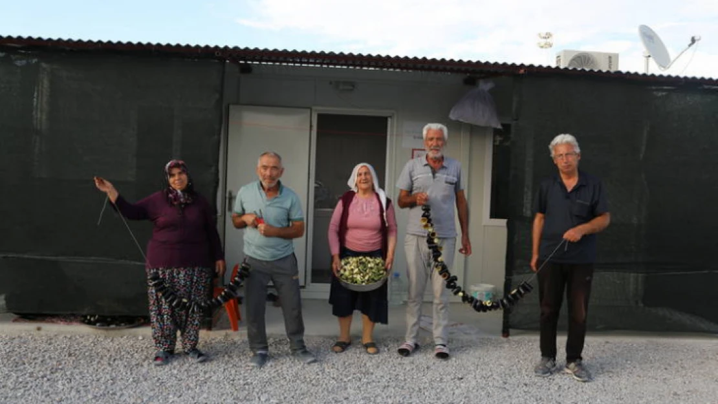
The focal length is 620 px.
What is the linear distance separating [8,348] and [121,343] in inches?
31.4

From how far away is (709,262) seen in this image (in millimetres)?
5281

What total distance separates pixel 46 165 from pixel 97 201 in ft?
1.55

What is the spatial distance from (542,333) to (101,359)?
3209mm

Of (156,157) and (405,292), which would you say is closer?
(156,157)

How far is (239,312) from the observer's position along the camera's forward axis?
5660 millimetres

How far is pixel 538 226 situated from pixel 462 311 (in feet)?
6.80

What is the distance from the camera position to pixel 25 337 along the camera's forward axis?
4.92m

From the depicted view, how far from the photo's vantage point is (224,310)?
5758 millimetres

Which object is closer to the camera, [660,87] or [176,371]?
[176,371]

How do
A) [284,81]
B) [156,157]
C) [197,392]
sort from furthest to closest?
[284,81]
[156,157]
[197,392]

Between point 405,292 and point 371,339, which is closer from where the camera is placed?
point 371,339

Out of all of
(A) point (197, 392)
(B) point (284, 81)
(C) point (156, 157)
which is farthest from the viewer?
(B) point (284, 81)

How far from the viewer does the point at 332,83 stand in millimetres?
6586

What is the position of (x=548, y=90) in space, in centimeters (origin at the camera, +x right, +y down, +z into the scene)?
(156, -92, 508)

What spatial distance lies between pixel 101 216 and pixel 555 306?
11.4ft

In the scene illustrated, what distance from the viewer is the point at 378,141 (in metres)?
7.11

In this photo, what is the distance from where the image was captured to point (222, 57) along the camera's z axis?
4.85 meters

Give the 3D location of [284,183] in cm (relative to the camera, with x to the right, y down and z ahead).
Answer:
(-82, -20, 673)

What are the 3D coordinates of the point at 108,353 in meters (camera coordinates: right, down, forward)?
(-1.87, 1.14, 4.61)

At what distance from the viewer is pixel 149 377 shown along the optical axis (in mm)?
4188

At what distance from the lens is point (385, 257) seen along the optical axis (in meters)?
4.75

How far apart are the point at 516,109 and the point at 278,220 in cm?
217
